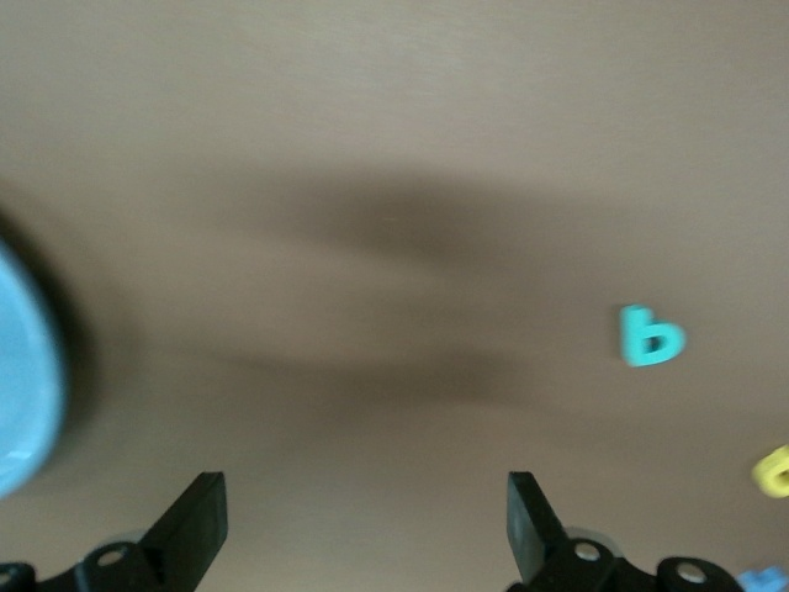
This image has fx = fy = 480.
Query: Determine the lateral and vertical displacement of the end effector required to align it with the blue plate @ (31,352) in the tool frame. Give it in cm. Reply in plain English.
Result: Along its own axes, the gripper should go toward the blue plate by 18.0 cm to the left and 2.9 cm up.
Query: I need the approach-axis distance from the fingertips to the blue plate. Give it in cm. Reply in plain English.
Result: Along the gripper's pointing direction, the blue plate lies ahead of the fingertips by 8.4 cm.
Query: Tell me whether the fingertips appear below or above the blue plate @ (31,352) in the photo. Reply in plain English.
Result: The fingertips appear below the blue plate @ (31,352) in the photo.
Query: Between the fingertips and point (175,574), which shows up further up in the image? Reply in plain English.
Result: In the image, the fingertips appear further up.
